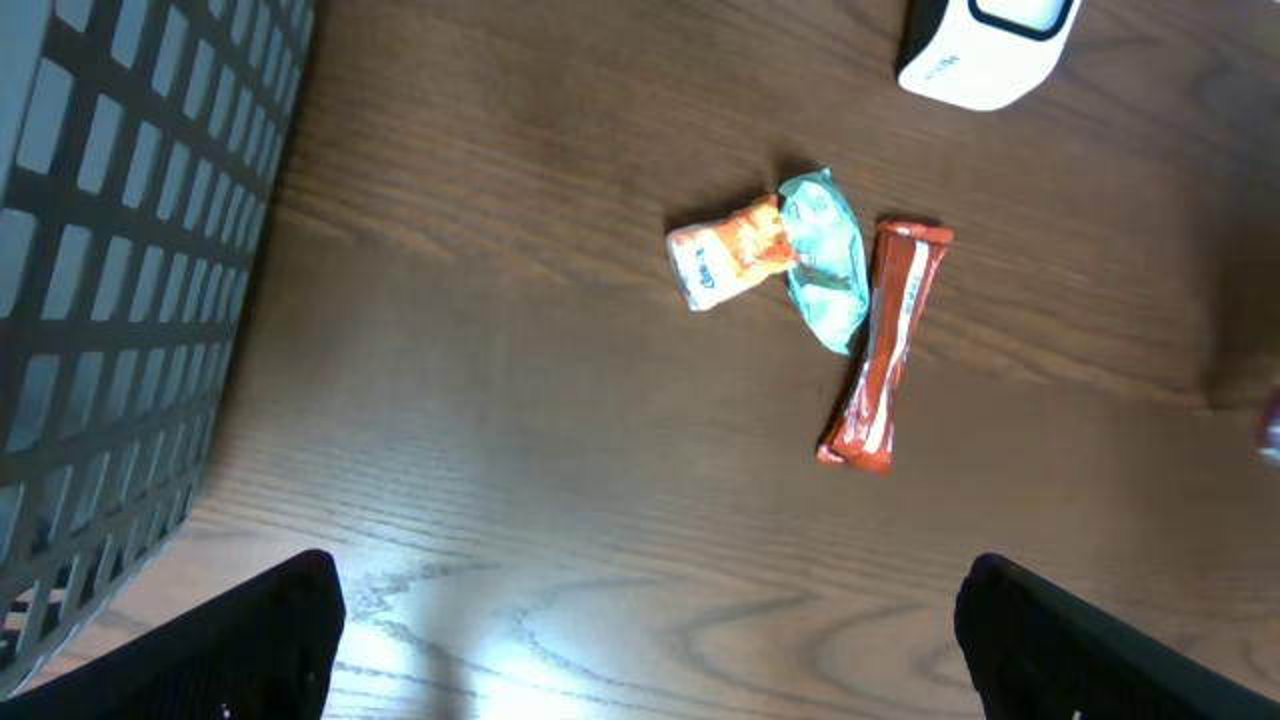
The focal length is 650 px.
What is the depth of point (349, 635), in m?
0.39
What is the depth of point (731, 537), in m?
0.45
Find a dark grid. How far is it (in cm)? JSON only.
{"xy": [131, 233], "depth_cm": 20.2}
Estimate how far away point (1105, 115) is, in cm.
50.5
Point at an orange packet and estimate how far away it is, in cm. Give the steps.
Pixel: (913, 243)
Edge pixels: (852, 464), (917, 225)
Size in the image = √((917 - 852)² + (464 - 225)²) = 248 px
Real size ≈ 17.1 cm
Depth = focal length · real size / size in the image = 650 · 17.1 / 248 = 44.8 cm
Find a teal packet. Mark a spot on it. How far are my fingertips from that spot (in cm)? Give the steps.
Where the fingertips would meet: pixel (637, 591), depth ≈ 9.5 cm
Teal packet: pixel (829, 273), depth ≈ 41.1 cm
Ahead = object depth - fingertip depth = 41.1 - 9.5 = 31.6 cm
Right of the fingertips ≈ 11.8 cm
Down from the fingertips ≈ -9.0 cm
Total distance = √(ahead² + right² + down²) = √(31.6² + 11.8² + (-9.0)²) = 34.9 cm
